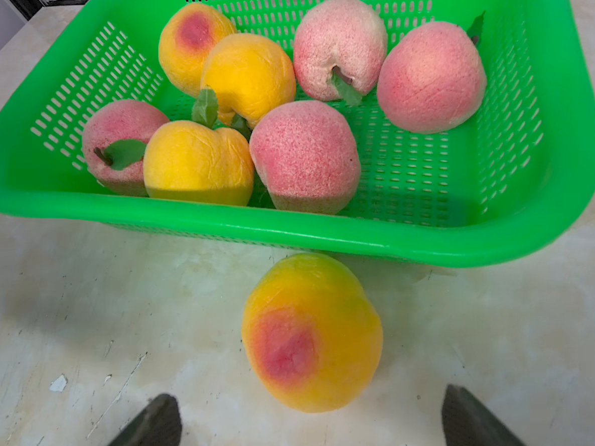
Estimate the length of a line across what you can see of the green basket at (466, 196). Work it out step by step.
Actual span ~ 37.9 cm
Edges: (11, 97), (593, 97)
Apparent span = 593 - 11 = 582 px
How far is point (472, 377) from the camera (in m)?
0.196
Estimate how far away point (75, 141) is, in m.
0.288
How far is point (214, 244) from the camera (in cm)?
27.8
